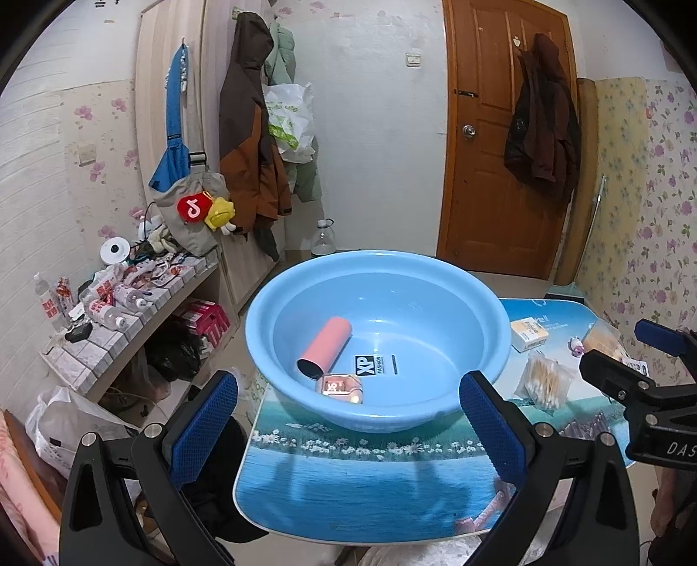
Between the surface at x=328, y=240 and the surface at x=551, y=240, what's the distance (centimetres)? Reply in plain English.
The distance from the surface at x=328, y=240 to the surface at x=551, y=240 is 153.2 cm.
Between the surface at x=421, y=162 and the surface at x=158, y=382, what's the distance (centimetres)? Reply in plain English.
The distance from the surface at x=421, y=162 to the surface at x=158, y=382 is 167.2 cm.
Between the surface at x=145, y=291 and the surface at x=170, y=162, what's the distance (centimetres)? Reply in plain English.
The distance from the surface at x=145, y=291 to the surface at x=170, y=162 is 48.5 cm.
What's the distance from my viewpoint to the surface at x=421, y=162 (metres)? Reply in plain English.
From the lens, the surface at x=421, y=162 is about 1.366 m away.
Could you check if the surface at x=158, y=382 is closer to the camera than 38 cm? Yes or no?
No.
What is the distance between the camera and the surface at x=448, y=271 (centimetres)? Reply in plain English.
The surface at x=448, y=271 appears at a camera distance of 32.0 cm.
